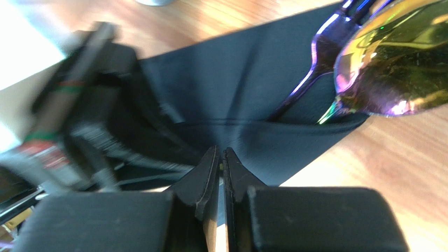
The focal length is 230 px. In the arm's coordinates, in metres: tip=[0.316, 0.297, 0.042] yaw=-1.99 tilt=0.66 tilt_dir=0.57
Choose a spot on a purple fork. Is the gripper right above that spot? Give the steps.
Purple fork: at (320, 58)
Spot straight below the gripper: (234, 138)
Gap right in the image ≈ 0.047 m
Gap up in the image ≈ 0.062 m
Image right, in the arm's axes = (cos(yaw), sin(yaw)) = (cos(-1.99), sin(-1.99)) = (-0.407, -0.913)
Image up, in the arm's axes = (-sin(yaw), cos(yaw)) = (0.913, -0.407)
Move = gap right * image right + gap up * image up = 0.047 * (-0.407, -0.913) + 0.062 * (0.913, -0.407) = (0.037, -0.068) m
Target = tip + move = (0.316, 0.297) + (0.037, -0.068) = (0.353, 0.229) m
Length of the move = sqrt(0.037^2 + (-0.068)^2) = 0.077 m
Lined up (within 0.02 m)? 0.077 >= 0.02, so no
